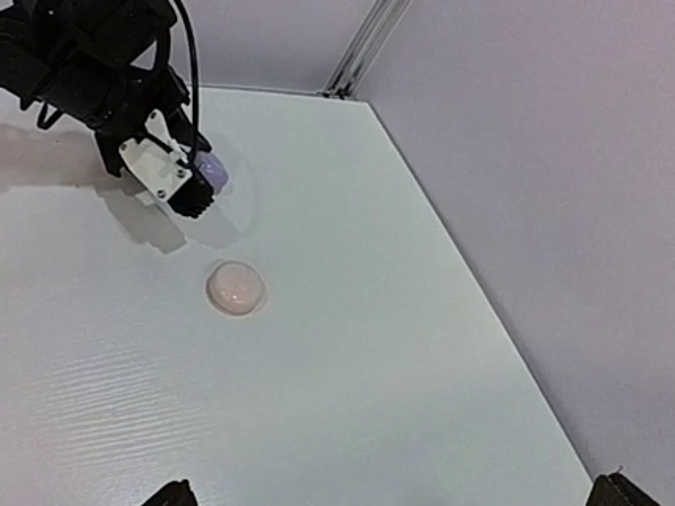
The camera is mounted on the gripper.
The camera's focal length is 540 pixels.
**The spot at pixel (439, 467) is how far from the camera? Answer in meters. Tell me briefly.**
From the viewpoint of this photo, the spot at pixel (439, 467) is 0.461 m away.

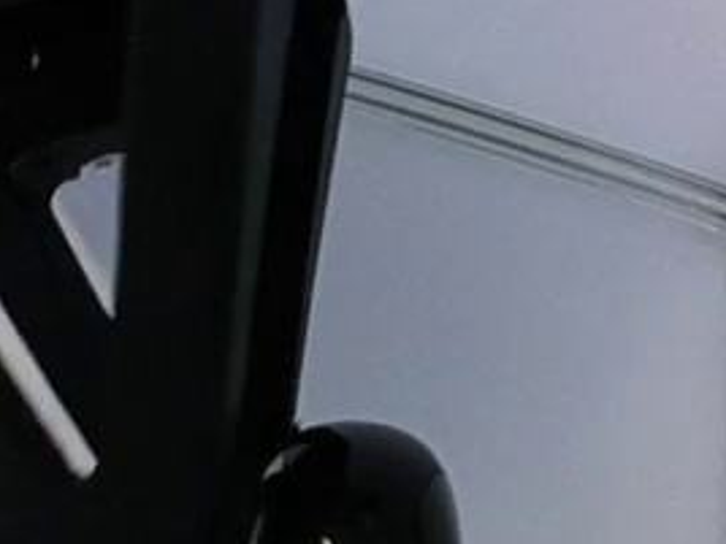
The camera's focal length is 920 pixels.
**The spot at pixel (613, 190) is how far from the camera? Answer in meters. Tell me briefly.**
From the viewpoint of this photo, the spot at pixel (613, 190) is 0.870 m away.

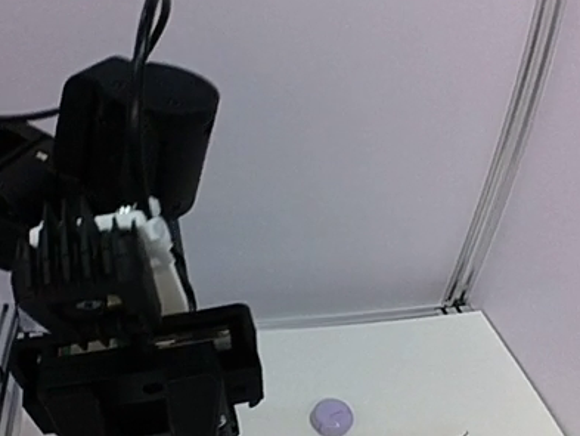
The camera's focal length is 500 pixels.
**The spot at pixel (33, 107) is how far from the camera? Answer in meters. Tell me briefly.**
From the viewpoint of this photo, the spot at pixel (33, 107) is 0.535 m away.

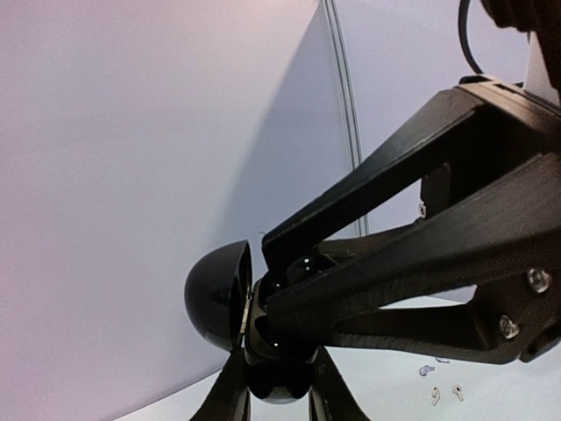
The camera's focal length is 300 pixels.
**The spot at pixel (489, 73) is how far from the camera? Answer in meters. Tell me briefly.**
From the viewpoint of this photo, the spot at pixel (489, 73) is 0.528 m away.

